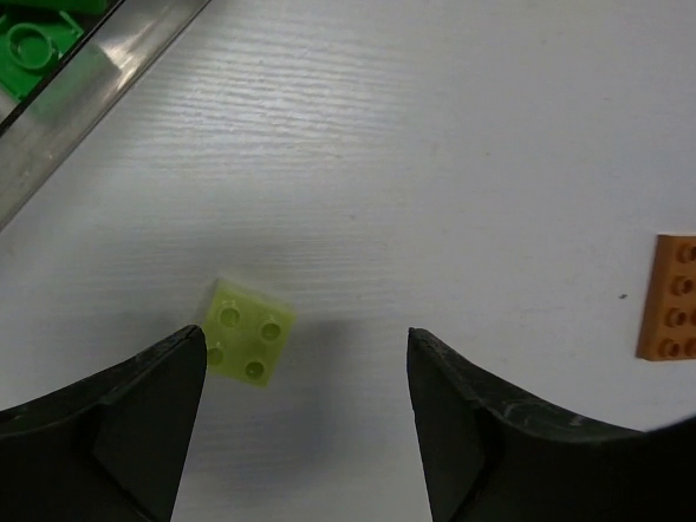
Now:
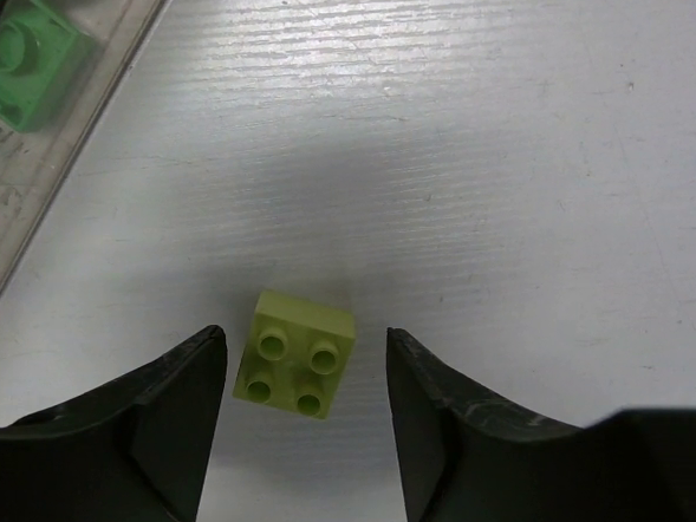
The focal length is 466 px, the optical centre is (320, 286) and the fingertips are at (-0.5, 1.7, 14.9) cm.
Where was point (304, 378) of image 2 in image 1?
[252, 346]
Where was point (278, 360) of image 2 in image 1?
[233, 329]
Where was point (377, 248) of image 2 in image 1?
[313, 252]
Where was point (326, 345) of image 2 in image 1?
[273, 319]
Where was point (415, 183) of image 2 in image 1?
[343, 205]
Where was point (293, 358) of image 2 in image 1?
[246, 328]
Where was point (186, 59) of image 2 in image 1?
[179, 89]
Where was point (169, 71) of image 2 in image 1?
[164, 94]
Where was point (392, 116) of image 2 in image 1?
[331, 153]
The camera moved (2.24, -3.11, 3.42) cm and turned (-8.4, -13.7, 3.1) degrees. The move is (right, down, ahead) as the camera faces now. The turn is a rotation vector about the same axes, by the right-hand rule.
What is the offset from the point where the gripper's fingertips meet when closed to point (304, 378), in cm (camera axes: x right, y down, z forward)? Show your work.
Match in image 1: (252, 346)
Lens distortion: small
With the camera's turn undone = (252, 346) rotated by (8.4, 13.7, -3.1) degrees = (366, 277)
Disparity in y = 277 - 378 = -101 px
Pixels from centre = 277 - 286 = -9 px
Depth = (focal length * move down - pixels from centre * move ahead) / disparity = (466 * (-3.11) - (-9) * 3.42) / (-101) = (-1449.26 - (-30.78)) / (-101) = -1418.48 / (-101) = 14.0 cm
Right of the camera = (x - centre x) * depth / focal length = (304 - 320) * 14.0 / 466 = -0.5 cm
Down from the camera = (y - centre y) * depth / focal length = (378 - 286) * 14.0 / 466 = 2.8 cm
From the fingertips = (right, down, depth) - fingertips = (-0.5, 2.8, 14.0) - (-0.5, 1.7, 14.9) = (0.0, 1.1, -0.9) cm
Would the fingertips close on that exact spot? yes
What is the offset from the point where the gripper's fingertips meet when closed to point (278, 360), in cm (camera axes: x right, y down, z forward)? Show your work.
Match in image 1: (233, 329)
Lens distortion: small
With the camera's turn undone = (233, 329) rotated by (8.4, 13.7, -3.1) degrees = (346, 262)
Disparity in y = 262 - 360 = -98 px
Pixels from centre = 262 - 286 = -24 px
Depth = (focal length * move down - pixels from centre * move ahead) / disparity = (466 * (-3.11) - (-24) * 3.42) / (-98) = (-1449.26 - (-82.08)) / (-98) = -1367.18 / (-98) = 14.0 cm
Right of the camera = (x - centre x) * depth / focal length = (278 - 320) * 14.0 / 466 = -1.3 cm
Down from the camera = (y - centre y) * depth / focal length = (360 - 286) * 14.0 / 466 = 2.2 cm
From the fingertips = (right, down, depth) - fingertips = (-1.3, 2.2, 14.0) - (-0.5, 1.7, 14.9) = (-0.8, 0.5, -0.9) cm
Would the fingertips close on that exact spot? yes
